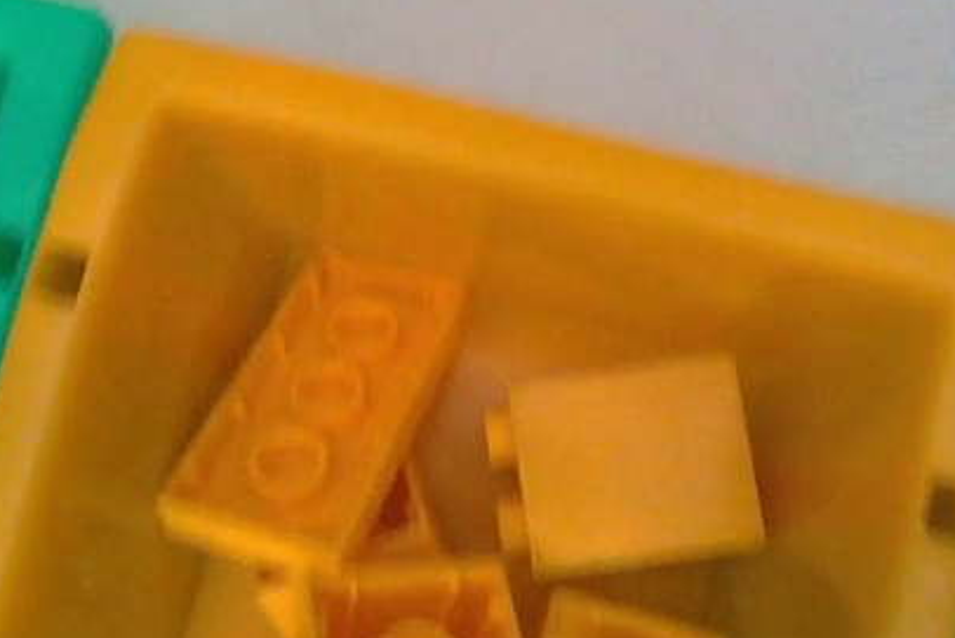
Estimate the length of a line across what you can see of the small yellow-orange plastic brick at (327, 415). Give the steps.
Physical size ≈ 3.1 cm
Opposite edges: (241, 372), (403, 453)
Apparent size = √((403 − 241)² + (453 − 372)²) = 181 px
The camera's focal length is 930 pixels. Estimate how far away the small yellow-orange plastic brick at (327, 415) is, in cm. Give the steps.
Depth = focal length × physical size / apparent size = 930 × 3.1 / 181 = 15.9 cm
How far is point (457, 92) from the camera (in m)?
0.20
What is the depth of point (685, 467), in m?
0.15
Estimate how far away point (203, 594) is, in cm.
18.6
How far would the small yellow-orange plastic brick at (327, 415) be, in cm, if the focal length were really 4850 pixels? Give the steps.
Depth = focal length × physical size / apparent size = 4850 × 3.1 / 181 = 83.1 cm
